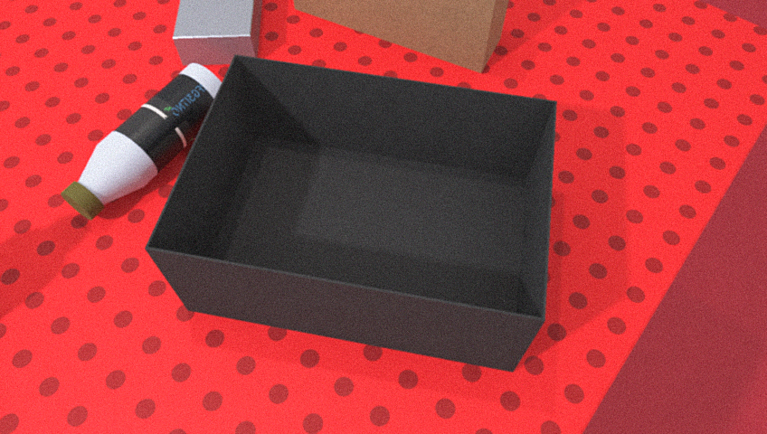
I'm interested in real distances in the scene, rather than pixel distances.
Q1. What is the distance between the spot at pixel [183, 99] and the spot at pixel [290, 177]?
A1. approximately 10.8 centimeters

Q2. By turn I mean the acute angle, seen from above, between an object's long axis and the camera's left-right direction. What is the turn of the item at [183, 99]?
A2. approximately 57°

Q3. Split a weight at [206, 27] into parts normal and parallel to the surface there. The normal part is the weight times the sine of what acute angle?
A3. approximately 90°

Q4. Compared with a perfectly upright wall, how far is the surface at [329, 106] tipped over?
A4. approximately 0°

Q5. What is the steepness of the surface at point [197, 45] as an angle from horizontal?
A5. approximately 90°

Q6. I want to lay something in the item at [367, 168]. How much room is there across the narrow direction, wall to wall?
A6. approximately 16.7 centimeters

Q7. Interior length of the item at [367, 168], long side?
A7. approximately 23.7 centimeters

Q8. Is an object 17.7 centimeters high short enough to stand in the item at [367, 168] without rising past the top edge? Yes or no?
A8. no

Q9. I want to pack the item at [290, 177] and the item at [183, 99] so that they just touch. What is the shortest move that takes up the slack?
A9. approximately 3.2 centimeters

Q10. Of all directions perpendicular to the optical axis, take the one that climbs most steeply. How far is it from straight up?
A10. approximately 58°

